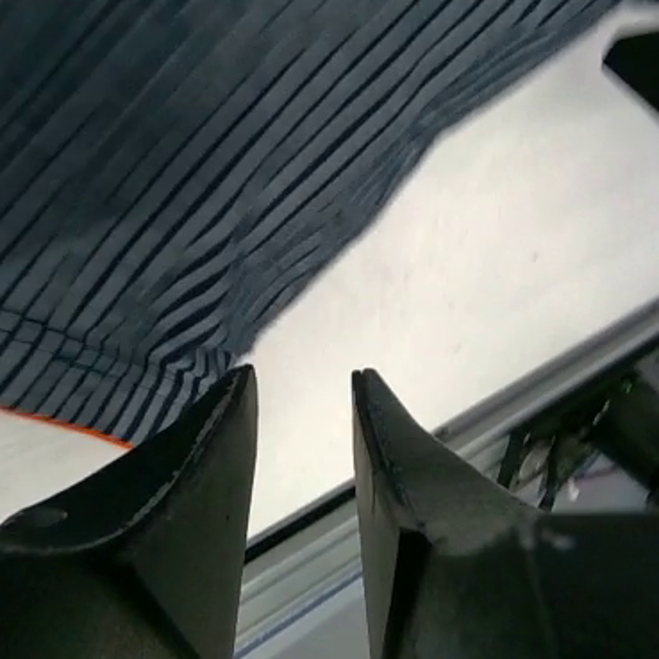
Input: Gripper needs to go left or right to reach the striped cloth at (x=86, y=104)?
Output: Horizontally, the striped cloth at (x=86, y=104) is offset from the gripper to the left.
Input: How much further along its pointing direction must the tool tip go to reach the level of the striped cloth at (x=86, y=104)?
Output: The forward distance from the fingertips along the gripper's axis to the striped cloth at (x=86, y=104) is 53 mm.
